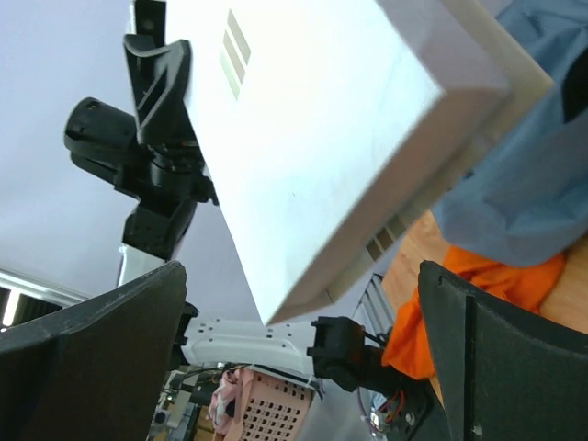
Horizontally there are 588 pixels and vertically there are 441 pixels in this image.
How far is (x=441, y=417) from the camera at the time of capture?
0.474m

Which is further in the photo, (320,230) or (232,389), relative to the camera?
(232,389)

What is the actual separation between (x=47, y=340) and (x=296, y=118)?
0.093 metres

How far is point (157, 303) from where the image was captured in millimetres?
124

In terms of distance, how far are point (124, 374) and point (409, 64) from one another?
0.103m

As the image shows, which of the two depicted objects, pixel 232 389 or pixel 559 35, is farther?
pixel 232 389

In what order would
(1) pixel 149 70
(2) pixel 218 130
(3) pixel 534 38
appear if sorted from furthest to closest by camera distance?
1. (3) pixel 534 38
2. (1) pixel 149 70
3. (2) pixel 218 130

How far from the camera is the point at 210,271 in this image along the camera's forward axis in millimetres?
887

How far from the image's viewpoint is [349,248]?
0.484 ft

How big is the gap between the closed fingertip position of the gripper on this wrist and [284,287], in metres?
0.022

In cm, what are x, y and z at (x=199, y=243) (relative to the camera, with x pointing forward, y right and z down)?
(87.1, -20.3, 5.0)

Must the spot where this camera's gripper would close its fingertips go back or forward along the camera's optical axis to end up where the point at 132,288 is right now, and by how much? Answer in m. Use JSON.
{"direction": "back", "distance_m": 0.037}

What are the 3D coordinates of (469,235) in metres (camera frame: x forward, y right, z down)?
(0.438, 0.200, 0.017)

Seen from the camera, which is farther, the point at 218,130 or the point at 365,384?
the point at 365,384

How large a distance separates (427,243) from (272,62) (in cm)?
60.9

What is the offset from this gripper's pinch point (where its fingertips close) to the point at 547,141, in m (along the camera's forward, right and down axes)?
(0.171, 0.212, -0.086)

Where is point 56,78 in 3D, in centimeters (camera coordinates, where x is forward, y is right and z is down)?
(76.4, -44.7, -26.8)

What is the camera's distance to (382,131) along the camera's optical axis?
0.098 m

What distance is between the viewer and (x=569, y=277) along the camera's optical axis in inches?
14.42

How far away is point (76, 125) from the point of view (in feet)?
1.211

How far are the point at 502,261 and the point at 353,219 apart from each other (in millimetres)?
369

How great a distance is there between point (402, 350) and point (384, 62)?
54.1 centimetres

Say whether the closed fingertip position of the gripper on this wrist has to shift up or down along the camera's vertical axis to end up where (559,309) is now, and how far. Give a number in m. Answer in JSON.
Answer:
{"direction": "down", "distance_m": 0.067}

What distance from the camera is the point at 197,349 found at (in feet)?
1.913

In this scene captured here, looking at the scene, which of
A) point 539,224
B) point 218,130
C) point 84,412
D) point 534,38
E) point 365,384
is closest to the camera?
point 84,412

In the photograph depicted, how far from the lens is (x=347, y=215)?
4.71 inches

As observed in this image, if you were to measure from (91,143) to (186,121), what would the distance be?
139 mm
